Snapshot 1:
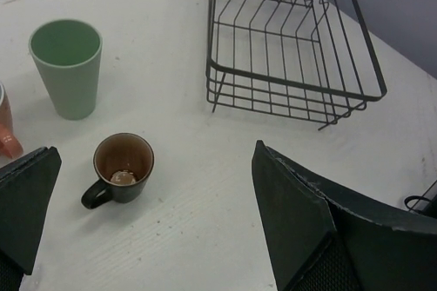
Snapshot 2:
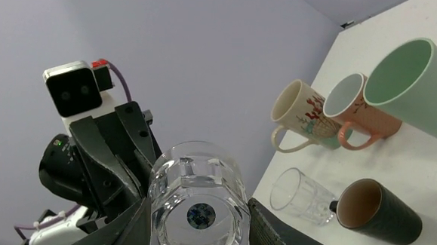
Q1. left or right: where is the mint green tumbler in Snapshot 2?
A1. right

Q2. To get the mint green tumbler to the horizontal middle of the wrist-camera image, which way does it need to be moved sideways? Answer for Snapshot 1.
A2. right

